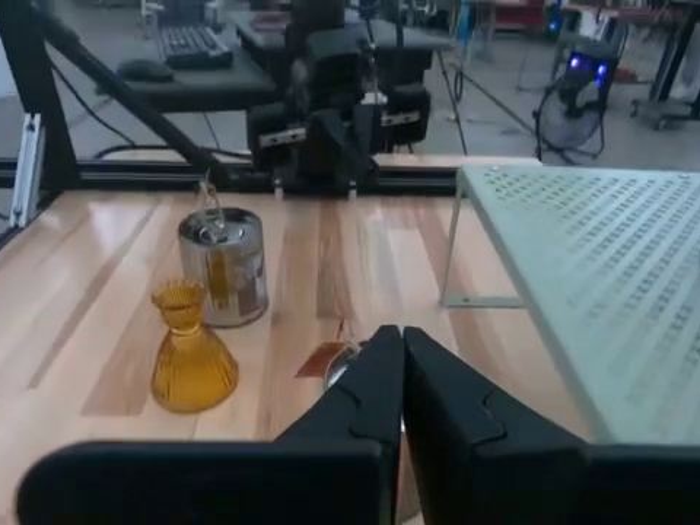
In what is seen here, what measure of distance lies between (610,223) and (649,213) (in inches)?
1.69

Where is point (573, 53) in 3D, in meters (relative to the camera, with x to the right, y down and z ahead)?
(1.697, -1.585, 3.577)

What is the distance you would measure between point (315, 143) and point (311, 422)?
43.0cm

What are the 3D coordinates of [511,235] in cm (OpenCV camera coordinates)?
(10.3, -1.7, 30.3)

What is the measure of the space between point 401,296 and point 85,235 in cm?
38.7

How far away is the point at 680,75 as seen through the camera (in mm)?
3906

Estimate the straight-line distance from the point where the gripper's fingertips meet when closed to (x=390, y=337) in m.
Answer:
0.01

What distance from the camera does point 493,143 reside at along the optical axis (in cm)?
290.8

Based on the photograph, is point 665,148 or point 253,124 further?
point 665,148

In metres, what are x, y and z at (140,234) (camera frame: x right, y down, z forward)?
(-0.256, -0.035, 0.587)

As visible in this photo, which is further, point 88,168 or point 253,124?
point 88,168

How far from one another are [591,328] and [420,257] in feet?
1.14

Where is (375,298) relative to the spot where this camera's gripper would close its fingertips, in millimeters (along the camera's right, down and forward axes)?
(14, 18, 386)

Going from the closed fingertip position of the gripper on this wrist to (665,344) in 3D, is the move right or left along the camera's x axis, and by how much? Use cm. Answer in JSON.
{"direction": "right", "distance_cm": 13.4}

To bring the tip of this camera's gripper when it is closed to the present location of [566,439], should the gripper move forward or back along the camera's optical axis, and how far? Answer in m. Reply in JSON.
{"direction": "back", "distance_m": 0.052}

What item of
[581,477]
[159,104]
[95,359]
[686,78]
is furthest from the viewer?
[686,78]

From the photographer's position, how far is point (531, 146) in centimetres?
292.5

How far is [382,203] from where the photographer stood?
2.252 feet

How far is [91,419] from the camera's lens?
0.35 m

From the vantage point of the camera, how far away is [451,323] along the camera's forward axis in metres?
0.47

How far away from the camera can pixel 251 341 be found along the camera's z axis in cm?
43.1

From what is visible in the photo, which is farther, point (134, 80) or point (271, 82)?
point (271, 82)

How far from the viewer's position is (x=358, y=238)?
23.62 inches

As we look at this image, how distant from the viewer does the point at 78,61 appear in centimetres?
59.6

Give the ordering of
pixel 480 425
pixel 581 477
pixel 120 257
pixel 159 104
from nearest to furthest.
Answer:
pixel 581 477, pixel 480 425, pixel 120 257, pixel 159 104

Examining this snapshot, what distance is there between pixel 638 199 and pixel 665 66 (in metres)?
4.53

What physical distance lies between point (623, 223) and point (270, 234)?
15.60 inches
